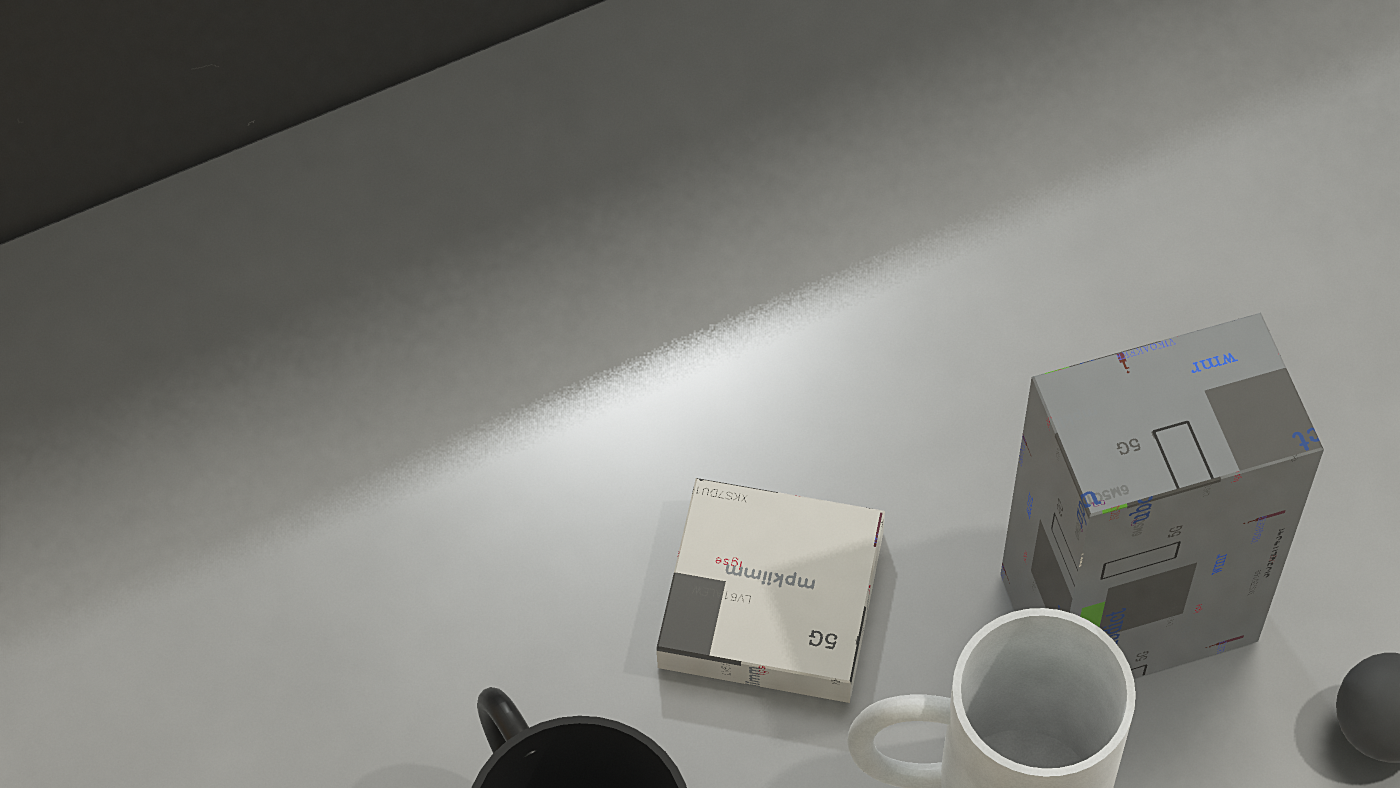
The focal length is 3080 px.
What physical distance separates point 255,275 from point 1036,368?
0.34m

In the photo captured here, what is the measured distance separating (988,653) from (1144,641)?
0.298 feet

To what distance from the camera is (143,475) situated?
4.233 ft

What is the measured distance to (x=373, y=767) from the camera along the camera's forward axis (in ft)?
4.02

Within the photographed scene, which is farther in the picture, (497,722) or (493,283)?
(493,283)

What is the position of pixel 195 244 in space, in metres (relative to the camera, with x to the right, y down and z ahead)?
(-0.220, -0.065, 1.345)

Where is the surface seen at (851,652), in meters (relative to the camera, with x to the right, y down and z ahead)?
(0.060, 0.103, 1.223)

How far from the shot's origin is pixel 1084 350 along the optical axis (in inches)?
51.64

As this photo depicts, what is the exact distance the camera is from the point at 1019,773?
3.612ft

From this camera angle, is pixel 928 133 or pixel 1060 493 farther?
pixel 928 133

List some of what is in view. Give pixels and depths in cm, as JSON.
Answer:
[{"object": "box", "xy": [1162, 492], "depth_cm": 109.1}]

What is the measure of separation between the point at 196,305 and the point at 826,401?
275 mm

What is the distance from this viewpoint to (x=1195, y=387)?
3.646 feet

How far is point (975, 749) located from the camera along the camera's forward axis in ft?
3.64

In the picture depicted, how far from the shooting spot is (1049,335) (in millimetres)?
1315

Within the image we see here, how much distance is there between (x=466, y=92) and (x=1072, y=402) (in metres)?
0.39

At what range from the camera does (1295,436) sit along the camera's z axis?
43.34 inches
